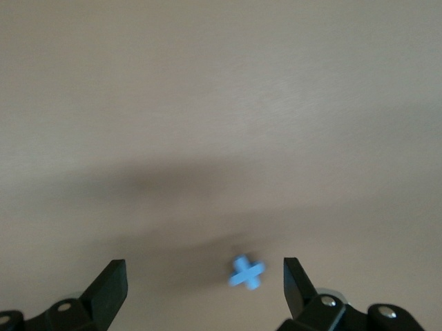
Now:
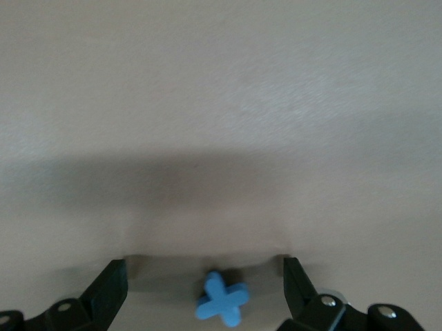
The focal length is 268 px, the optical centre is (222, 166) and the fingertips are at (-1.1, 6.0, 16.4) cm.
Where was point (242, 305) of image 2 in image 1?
[261, 274]
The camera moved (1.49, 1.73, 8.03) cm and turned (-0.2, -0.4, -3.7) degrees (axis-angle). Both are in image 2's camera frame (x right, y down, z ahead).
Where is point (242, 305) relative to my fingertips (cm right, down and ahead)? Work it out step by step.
Same point in image 1: (261, 274)
Lens distortion: small
Without the rotation = (261, 274) rotated by (0.2, 0.4, 3.7) degrees = (256, 275)
Disparity in y = 275 - 305 = -30 px
Pixels from centre = 275 - 166 = 109 px
Depth = (focal length * move down - pixels from centre * move ahead) / disparity = (268 * 1.73 - 109 * 8.03) / (-30) = (463.64 - 875.27) / (-30) = -411.63 / (-30) = 13.7 cm
Right of the camera = (x - centre x) * depth / focal length = (242 - 222) * 13.7 / 268 = 1.0 cm
Down from the camera = (y - centre y) * depth / focal length = (305 - 166) * 13.7 / 268 = 7.1 cm
Offset = (right, down, depth) - fingertips = (1.0, 7.1, 13.7) - (-1.1, 6.0, 16.4) = (2.1, 1.1, -2.7) cm
If I closed now, would that point be between the fingertips? maybe
